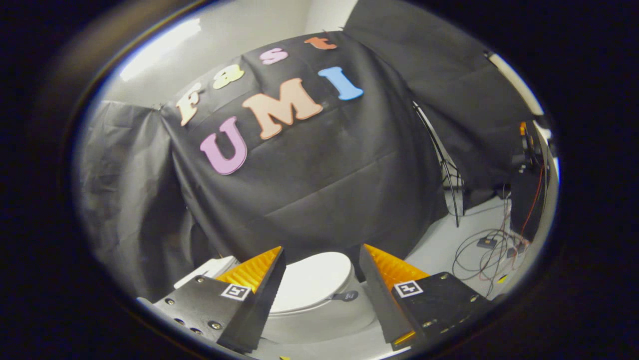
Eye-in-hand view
The white toilet lid at (310, 282) sits 46.9 cm from the camera.
The camera is separated from the pale floor at (440, 250) by 70.6 cm.
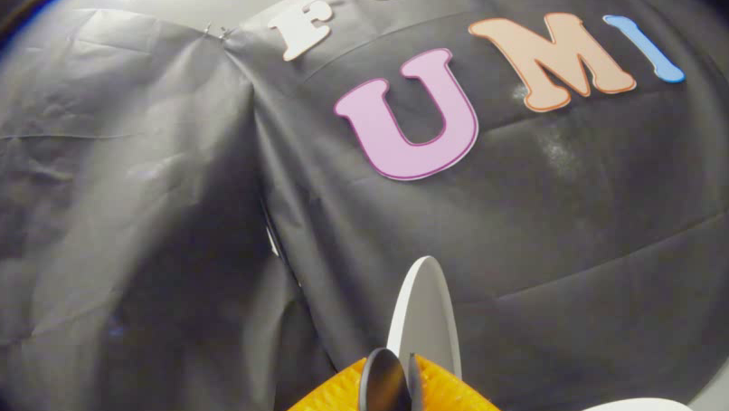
The point at (279, 98) sits 85.2 cm from the camera.
The camera is separated from the point at (379, 47) by 71.8 cm.
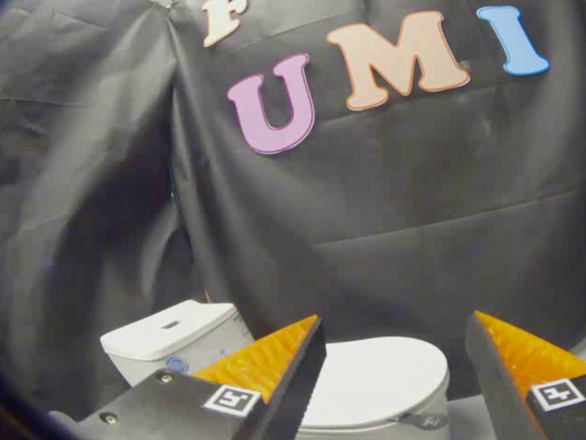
The closed toilet lid at (377, 380) sits 50.2 cm from the camera.
The camera is separated from the point at (368, 235) by 84.3 cm.
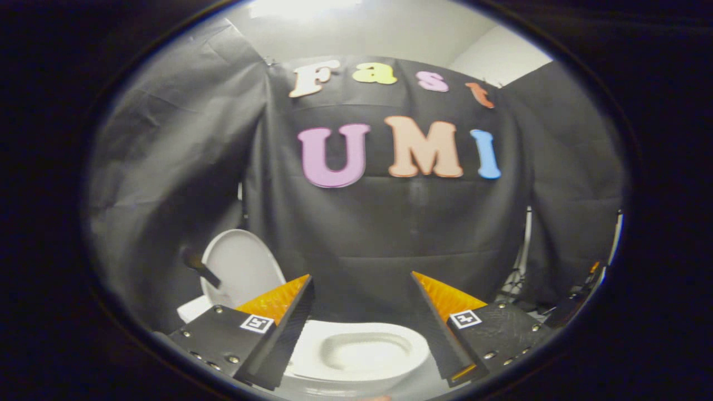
The black cloth wall at (390, 234) sits 75.0 cm from the camera.
The camera is separated from the point at (340, 130) by 77.5 cm.
